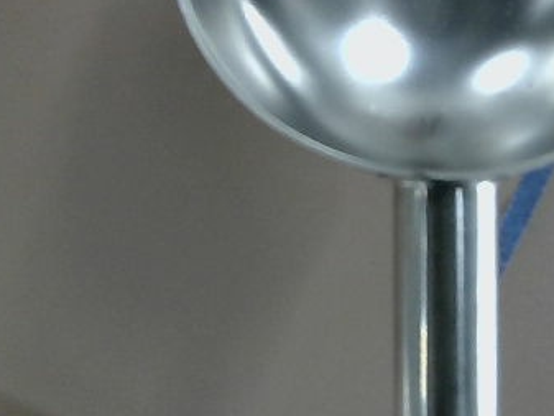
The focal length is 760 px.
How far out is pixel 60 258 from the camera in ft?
1.01

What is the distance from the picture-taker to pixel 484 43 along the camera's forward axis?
0.15 meters

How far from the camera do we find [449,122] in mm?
144

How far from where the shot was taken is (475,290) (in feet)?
0.36

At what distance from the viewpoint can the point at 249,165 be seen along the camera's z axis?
0.980 feet

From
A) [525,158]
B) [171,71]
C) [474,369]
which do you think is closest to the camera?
[474,369]

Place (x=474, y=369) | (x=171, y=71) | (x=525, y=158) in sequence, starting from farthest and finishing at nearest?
(x=171, y=71), (x=525, y=158), (x=474, y=369)

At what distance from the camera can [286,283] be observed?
303 millimetres

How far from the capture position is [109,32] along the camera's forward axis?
0.973 feet

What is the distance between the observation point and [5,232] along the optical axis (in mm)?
309

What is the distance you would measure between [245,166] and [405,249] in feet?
0.62

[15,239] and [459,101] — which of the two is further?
[15,239]

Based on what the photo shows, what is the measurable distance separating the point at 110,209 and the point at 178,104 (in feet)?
0.16

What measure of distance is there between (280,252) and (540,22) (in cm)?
17.3

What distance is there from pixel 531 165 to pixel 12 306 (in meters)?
0.24

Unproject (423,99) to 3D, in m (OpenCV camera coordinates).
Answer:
(0.029, -0.021, 0.147)

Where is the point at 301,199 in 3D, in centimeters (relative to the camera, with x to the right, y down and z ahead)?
(1.0, -0.3, 29.9)

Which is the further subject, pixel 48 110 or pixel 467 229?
pixel 48 110

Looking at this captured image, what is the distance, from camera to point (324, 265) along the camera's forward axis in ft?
0.99

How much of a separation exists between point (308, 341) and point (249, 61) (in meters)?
0.18

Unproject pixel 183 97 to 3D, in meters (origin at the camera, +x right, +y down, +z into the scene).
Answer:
(-0.036, -0.043, 0.297)

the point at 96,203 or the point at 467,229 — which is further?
the point at 96,203
